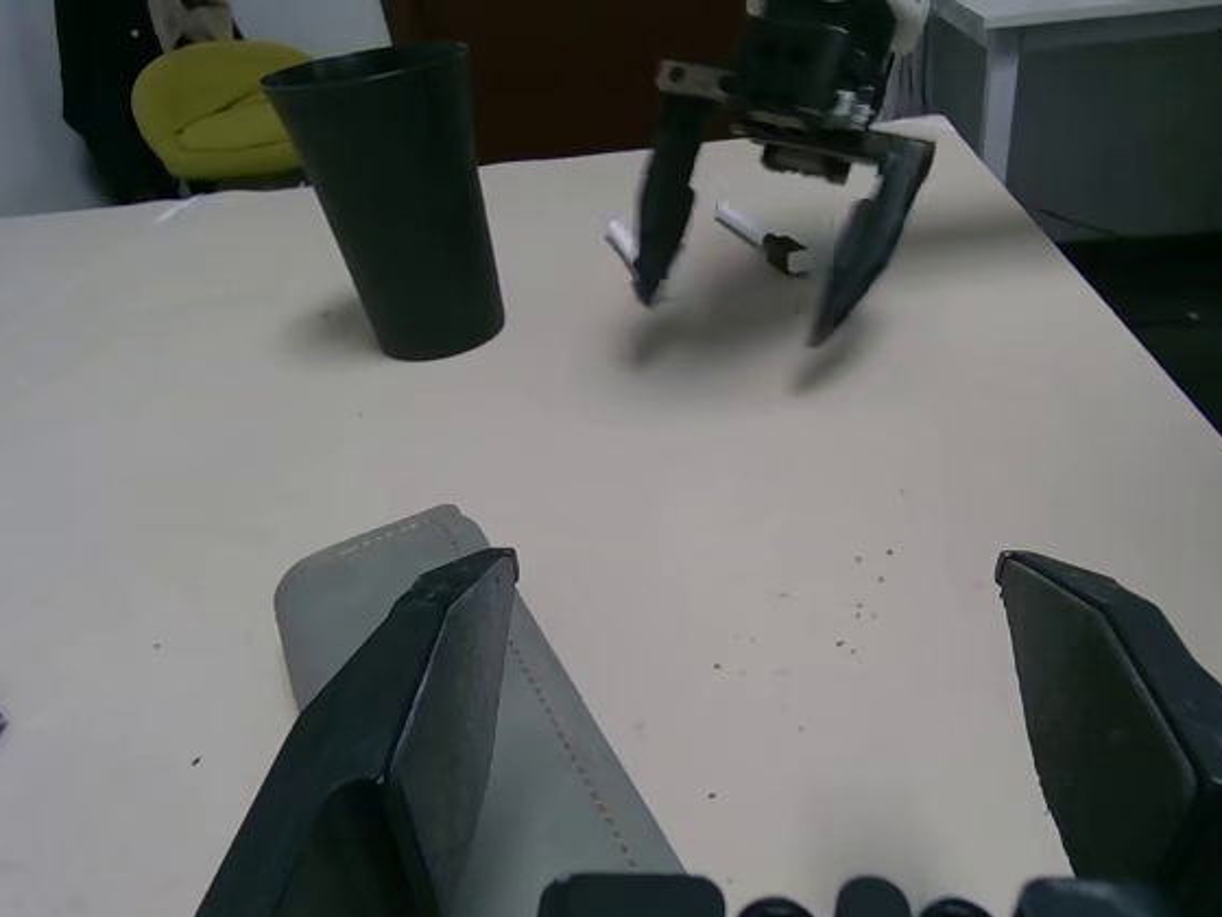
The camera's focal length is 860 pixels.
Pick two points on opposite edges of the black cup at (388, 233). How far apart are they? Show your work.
True span ≈ 13.2 cm
Endpoints: (362, 53), (406, 358)
Span in pixels = √((406 - 362)² + (358 - 53)²) = 308 px
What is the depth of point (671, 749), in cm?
19.9
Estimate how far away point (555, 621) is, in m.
0.239
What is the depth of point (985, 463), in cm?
27.5
